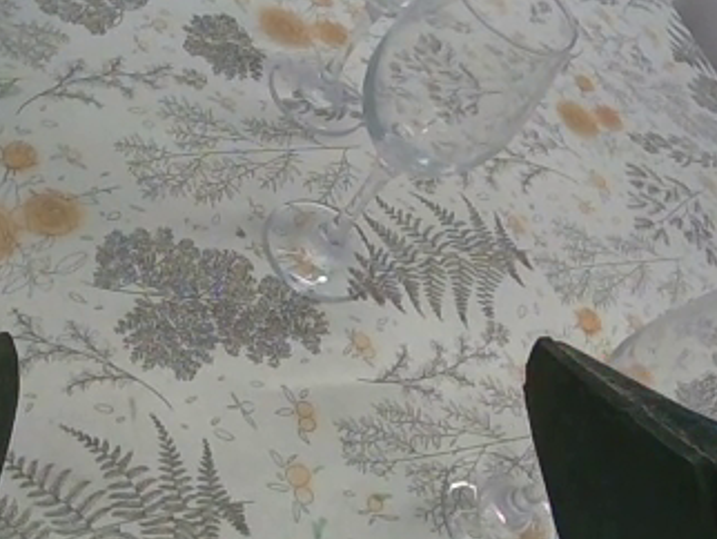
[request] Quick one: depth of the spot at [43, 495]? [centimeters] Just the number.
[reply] 36.2
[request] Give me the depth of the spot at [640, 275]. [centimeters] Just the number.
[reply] 65.2
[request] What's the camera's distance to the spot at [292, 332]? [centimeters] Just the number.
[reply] 47.3
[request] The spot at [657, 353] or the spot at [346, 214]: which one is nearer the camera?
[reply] spot at [657, 353]
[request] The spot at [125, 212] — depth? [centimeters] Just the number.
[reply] 46.4
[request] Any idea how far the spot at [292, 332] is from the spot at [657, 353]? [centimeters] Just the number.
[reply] 19.2
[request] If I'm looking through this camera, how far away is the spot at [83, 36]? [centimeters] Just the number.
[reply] 51.9
